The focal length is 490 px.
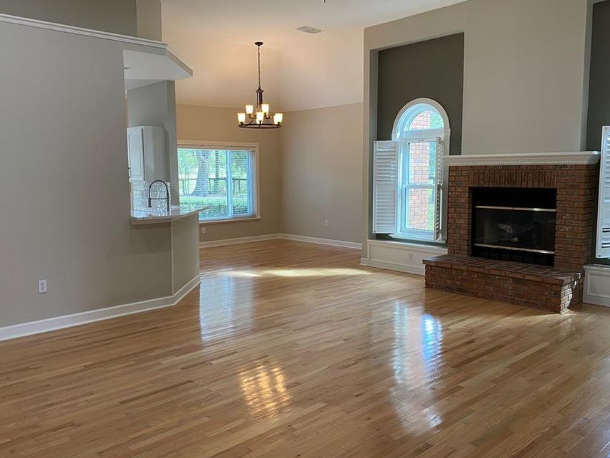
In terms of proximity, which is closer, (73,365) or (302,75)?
(73,365)

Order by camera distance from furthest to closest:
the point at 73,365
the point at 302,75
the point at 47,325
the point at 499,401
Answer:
the point at 302,75 > the point at 47,325 > the point at 73,365 > the point at 499,401

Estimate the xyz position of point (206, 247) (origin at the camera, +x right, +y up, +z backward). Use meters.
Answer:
(-1.90, -0.35, -9.43)

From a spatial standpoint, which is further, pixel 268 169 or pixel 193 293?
pixel 268 169

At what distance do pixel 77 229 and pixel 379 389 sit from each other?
309cm

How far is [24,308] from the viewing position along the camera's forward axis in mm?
4319

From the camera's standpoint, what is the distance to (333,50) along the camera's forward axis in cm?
815

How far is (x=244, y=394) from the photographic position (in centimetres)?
320

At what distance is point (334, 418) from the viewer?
288 cm

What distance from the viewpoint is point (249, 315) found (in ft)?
16.3

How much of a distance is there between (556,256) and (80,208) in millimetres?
4930

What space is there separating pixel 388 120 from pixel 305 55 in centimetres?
231

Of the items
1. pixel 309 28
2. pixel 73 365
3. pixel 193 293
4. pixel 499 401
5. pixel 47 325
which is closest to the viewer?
pixel 499 401

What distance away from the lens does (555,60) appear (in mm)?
5360

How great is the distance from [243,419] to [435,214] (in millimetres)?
4494

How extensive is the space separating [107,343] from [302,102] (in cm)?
677

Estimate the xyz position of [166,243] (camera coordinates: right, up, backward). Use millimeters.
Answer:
(-1484, -159, -5246)

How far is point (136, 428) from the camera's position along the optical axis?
2797mm

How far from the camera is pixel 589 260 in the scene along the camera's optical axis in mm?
5400

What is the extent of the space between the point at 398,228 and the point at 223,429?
489 centimetres

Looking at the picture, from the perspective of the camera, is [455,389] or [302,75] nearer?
[455,389]

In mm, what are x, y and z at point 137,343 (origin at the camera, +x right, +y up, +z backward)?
(-1425, -971, -4171)

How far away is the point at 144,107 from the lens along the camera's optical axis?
6.26 meters
